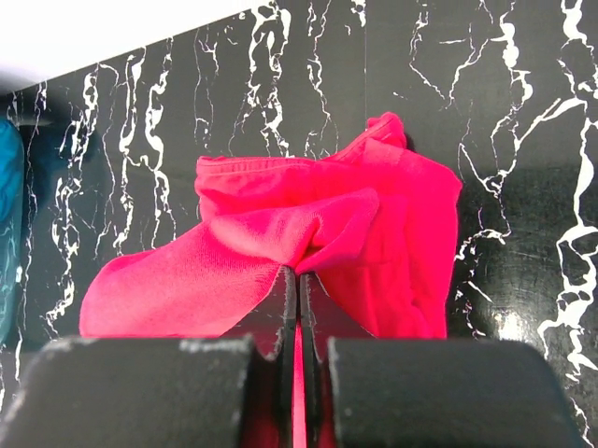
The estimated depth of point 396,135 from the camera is 243 millimeters.
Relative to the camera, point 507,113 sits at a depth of 226 millimeters.
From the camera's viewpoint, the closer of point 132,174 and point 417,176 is point 417,176.
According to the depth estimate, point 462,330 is 230 millimeters from the camera.
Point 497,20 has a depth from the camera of 231 millimeters.
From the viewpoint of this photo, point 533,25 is 222 millimeters away.
